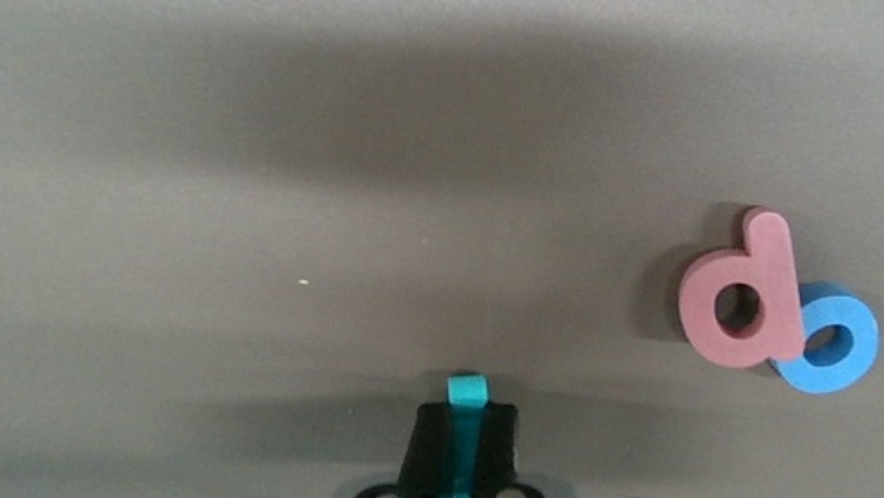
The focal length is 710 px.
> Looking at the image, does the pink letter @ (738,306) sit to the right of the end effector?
yes
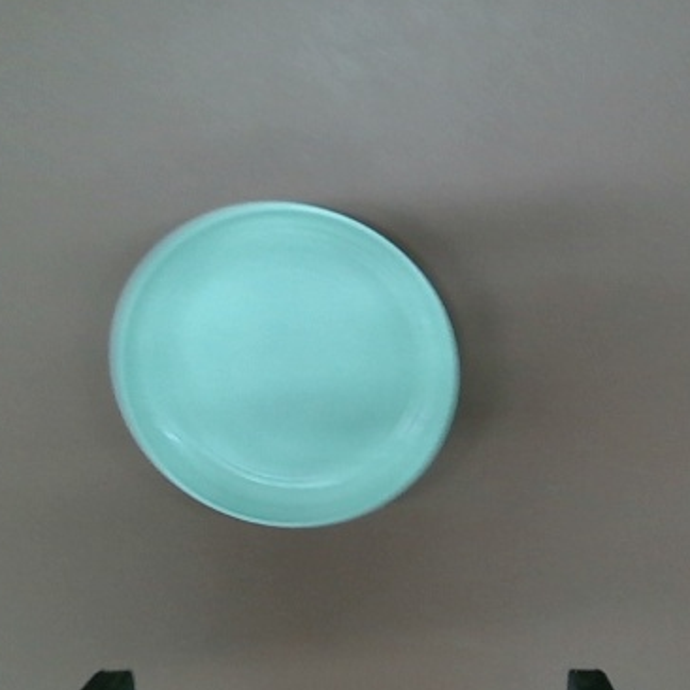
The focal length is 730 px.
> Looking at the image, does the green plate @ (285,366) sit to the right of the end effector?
no
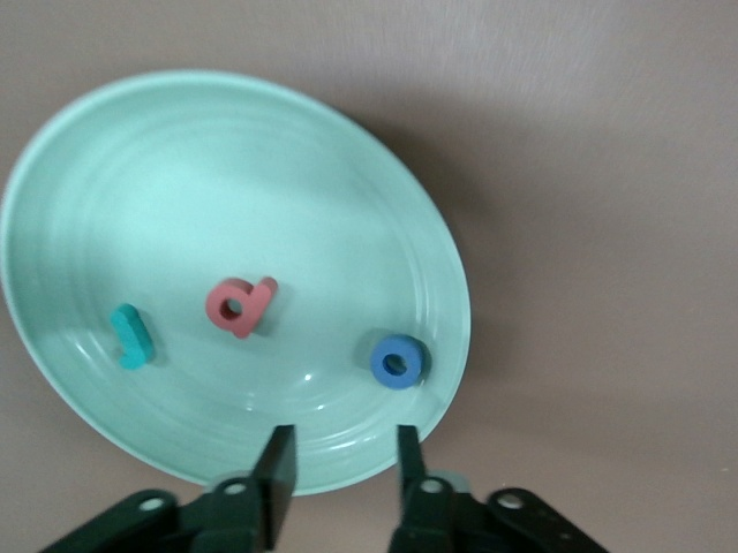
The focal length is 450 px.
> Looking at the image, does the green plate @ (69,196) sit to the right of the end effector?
no
